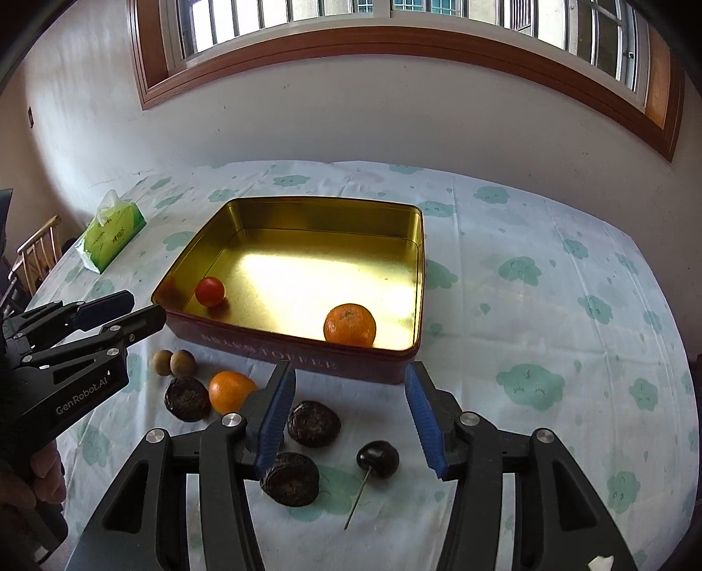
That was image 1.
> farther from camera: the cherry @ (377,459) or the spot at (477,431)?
the cherry @ (377,459)
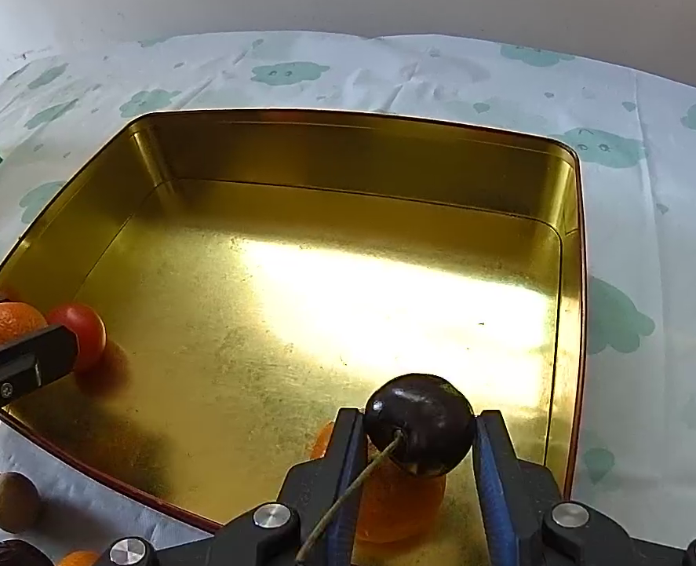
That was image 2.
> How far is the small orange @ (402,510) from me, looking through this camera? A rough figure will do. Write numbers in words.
twelve centimetres
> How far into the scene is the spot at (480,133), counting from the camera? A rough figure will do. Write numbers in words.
twenty centimetres
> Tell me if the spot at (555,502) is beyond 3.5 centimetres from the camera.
yes
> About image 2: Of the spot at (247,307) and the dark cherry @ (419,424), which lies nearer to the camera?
the dark cherry @ (419,424)
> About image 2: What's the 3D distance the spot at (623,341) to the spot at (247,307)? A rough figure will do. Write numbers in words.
sixteen centimetres
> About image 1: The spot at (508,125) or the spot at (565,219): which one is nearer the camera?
the spot at (565,219)
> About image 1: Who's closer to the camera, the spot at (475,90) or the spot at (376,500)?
the spot at (376,500)
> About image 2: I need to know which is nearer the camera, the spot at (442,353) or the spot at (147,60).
the spot at (442,353)
